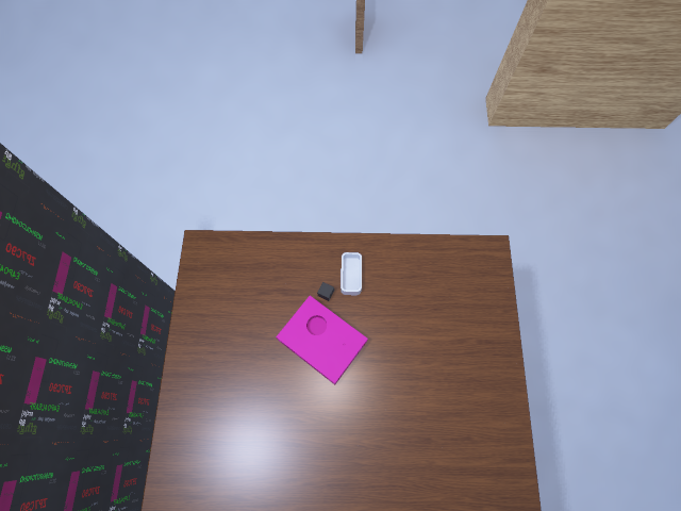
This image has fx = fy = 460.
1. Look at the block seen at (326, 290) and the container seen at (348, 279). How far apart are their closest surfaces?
13 mm
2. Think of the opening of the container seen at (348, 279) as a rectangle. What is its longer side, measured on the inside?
78 mm
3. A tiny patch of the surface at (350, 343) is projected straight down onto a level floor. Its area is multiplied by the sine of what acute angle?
89°
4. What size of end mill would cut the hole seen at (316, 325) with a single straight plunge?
40 mm
